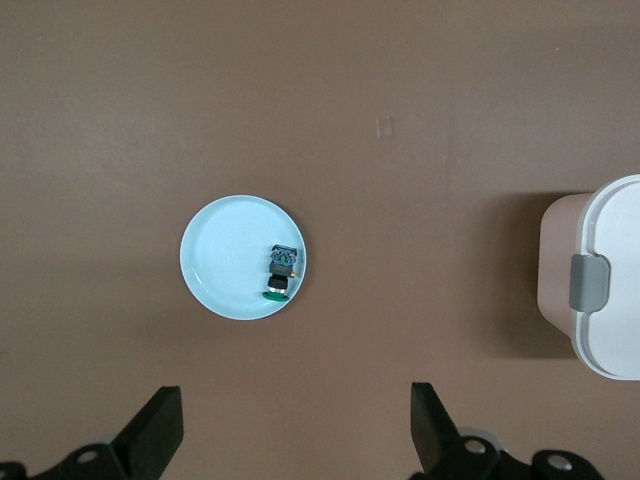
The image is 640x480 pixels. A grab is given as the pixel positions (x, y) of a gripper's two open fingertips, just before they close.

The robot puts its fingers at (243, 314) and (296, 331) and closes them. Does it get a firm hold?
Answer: No

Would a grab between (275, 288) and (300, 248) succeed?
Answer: No

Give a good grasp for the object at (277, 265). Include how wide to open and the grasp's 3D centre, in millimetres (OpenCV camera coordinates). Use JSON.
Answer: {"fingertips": [[260, 278], [286, 310]], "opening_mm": 63, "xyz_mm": [-73, 75, 578]}

